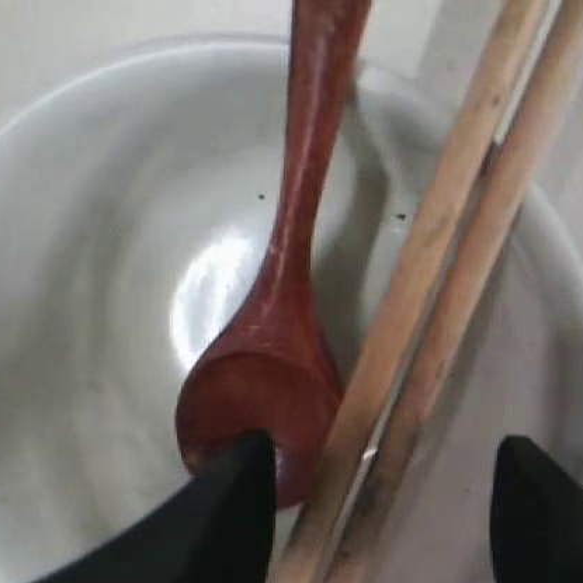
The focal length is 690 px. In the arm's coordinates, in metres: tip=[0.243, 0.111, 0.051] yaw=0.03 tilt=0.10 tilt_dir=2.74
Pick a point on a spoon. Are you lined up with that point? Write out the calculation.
Spoon: pixel (270, 381)
Going straight down, the gripper lands at: (380, 461)
Error right in the image ~ -0.026 m
Error up in the image ~ 0.007 m
Image right, in the arm's axes = (cos(yaw), sin(yaw)) = (cos(0.03), sin(0.03)) = (1.000, 0.030)
Image up, in the arm's axes = (-sin(yaw), cos(yaw)) = (-0.030, 1.000)
Move = error right * image right + error up * image up = -0.026 * (1.000, 0.030) + 0.007 * (-0.030, 1.000) = (-0.026, 0.006) m
New position = tip + move = (0.243, 0.111) + (-0.026, 0.006) = (0.217, 0.117) m
Length of the move = sqrt((-0.026)**2 + 0.006**2) = 0.027 m
Lined up (within 0.02 m)? 0.027 >= 0.02, so no
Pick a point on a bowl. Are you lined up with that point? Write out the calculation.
Bowl: pixel (45, 281)
Going straight down, the gripper lands at: (380, 461)
Error right in the image ~ -0.073 m
Error up in the image ~ 0.027 m
Image right, in the arm's axes = (cos(yaw), sin(yaw)) = (cos(0.03), sin(0.03)) = (1.000, 0.030)
Image up, in the arm's axes = (-sin(yaw), cos(yaw)) = (-0.030, 1.000)
Move = error right * image right + error up * image up = -0.073 * (1.000, 0.030) + 0.027 * (-0.030, 1.000) = (-0.074, 0.025) m
New position = tip + move = (0.243, 0.111) + (-0.074, 0.025) = (0.169, 0.136) m
Length of the move = sqrt((-0.074)**2 + 0.025**2) = 0.078 m
Lined up (within 0.02 m)? 0.078 >= 0.02, so no
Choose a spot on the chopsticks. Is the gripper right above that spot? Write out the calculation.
Chopsticks: pixel (460, 267)
Going straight down, the gripper lands at: (380, 461)
Error right in the image ~ 0.013 m
Error up in the image ~ 0.038 m
Image right, in the arm's axes = (cos(yaw), sin(yaw)) = (cos(0.03), sin(0.03)) = (1.000, 0.030)
Image up, in the arm's axes = (-sin(yaw), cos(yaw)) = (-0.030, 1.000)
Move = error right * image right + error up * image up = 0.013 * (1.000, 0.030) + 0.038 * (-0.030, 1.000) = (0.012, 0.038) m
New position = tip + move = (0.243, 0.111) + (0.012, 0.038) = (0.255, 0.149) m
Length of the move = sqrt(0.012**2 + 0.038**2) = 0.040 m
Lined up (within 0.02 m)? 0.040 >= 0.02, so no
